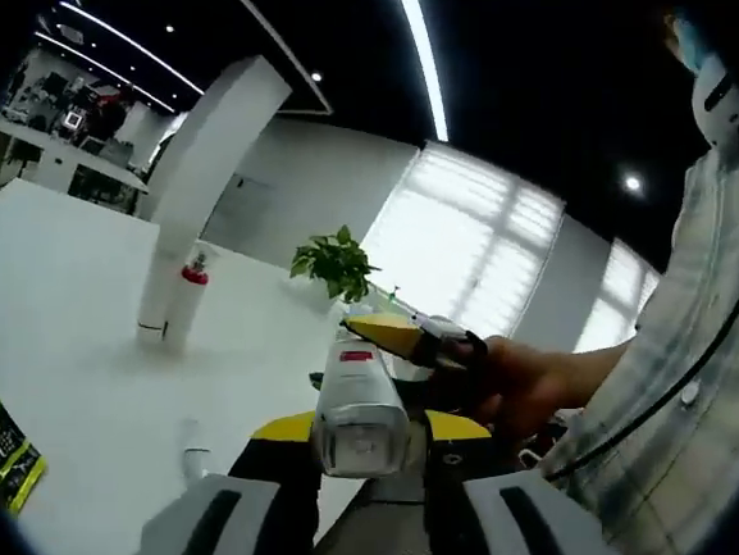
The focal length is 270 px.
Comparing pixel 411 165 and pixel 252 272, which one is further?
pixel 411 165

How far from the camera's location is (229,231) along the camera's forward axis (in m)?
3.173

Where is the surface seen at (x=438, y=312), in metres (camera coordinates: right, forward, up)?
(0.645, 2.452, -0.320)

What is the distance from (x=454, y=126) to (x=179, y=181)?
288.0 centimetres

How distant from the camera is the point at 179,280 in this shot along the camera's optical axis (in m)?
0.300

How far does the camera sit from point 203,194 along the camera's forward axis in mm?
2352

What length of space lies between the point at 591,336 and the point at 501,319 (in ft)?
3.426

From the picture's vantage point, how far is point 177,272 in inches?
11.54

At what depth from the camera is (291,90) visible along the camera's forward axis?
8.300ft

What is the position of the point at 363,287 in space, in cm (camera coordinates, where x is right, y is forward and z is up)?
(-2.9, 124.4, -4.7)

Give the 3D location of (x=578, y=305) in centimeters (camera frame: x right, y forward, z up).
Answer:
(205.9, 207.5, -25.1)

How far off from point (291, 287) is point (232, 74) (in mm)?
2565

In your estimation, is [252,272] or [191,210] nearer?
[252,272]

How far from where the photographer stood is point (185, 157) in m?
1.959

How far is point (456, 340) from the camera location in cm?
18.3

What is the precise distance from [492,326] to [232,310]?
2.270 meters

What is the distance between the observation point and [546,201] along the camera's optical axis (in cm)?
232.9

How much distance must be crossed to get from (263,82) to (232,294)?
2.704m

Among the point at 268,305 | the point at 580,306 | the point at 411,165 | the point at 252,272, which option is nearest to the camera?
the point at 268,305

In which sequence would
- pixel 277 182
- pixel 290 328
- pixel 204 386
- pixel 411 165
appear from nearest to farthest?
pixel 204 386
pixel 290 328
pixel 411 165
pixel 277 182

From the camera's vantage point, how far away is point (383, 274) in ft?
8.758

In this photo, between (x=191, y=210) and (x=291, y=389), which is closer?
(x=291, y=389)

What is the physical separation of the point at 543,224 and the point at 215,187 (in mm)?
3441
